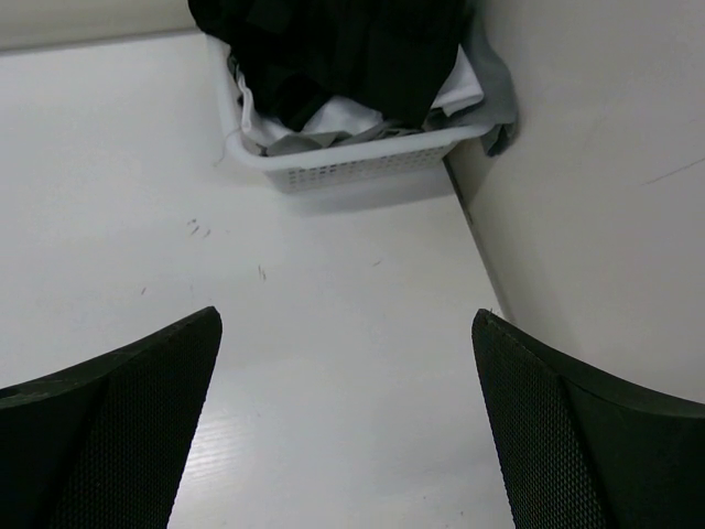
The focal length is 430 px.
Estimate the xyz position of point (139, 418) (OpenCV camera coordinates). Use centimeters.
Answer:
(-4.9, 3.5, 9.5)

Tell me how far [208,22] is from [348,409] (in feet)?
1.300

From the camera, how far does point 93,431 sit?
0.079 metres

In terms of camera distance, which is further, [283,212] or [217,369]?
[283,212]

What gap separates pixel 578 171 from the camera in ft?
1.151

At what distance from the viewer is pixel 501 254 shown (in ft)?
1.618

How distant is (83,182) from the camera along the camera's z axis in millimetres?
471

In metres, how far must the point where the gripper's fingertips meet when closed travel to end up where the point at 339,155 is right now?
0.261

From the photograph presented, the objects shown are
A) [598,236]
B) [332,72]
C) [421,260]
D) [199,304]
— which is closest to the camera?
[598,236]

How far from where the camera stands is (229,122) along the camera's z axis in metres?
0.388

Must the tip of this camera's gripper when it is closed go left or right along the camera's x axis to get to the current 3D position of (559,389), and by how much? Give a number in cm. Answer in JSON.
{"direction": "right", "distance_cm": 4.4}

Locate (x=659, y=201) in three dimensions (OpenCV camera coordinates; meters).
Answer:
(0.197, -0.040, 0.284)

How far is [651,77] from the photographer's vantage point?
270 millimetres

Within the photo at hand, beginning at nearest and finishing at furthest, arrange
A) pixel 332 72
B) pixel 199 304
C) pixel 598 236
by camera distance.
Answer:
pixel 598 236 → pixel 332 72 → pixel 199 304

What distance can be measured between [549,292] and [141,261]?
1.350 ft

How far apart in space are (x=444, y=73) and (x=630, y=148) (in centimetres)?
16.5

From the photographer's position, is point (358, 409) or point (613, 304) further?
point (358, 409)

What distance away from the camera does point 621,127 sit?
0.984ft

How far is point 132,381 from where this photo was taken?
92 millimetres

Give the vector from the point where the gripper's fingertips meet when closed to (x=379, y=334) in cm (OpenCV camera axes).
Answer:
(2.3, 5.3, 27.9)

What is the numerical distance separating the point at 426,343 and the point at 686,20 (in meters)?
0.309

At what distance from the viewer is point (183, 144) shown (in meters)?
0.499

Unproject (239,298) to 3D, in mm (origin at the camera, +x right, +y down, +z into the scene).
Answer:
(-123, 37, 432)

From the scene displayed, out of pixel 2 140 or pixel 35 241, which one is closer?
pixel 35 241

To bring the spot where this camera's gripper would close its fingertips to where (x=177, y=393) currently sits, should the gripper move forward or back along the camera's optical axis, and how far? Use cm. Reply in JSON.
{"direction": "back", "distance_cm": 3.5}

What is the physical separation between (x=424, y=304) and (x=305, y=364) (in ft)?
0.437

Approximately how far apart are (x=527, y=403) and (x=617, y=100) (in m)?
0.283
